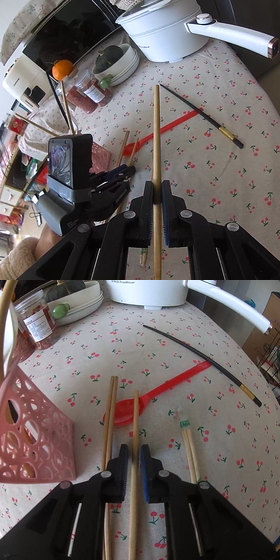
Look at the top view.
The distance between the lens and the spot at pixel [121, 177] is 9 in.
Depth-wise, the bamboo chopstick seen at [156, 134] exceeds the spot at pixel [140, 239] by 3 in.
Measured from the camera, the spot at pixel [150, 112] is 13 in away.
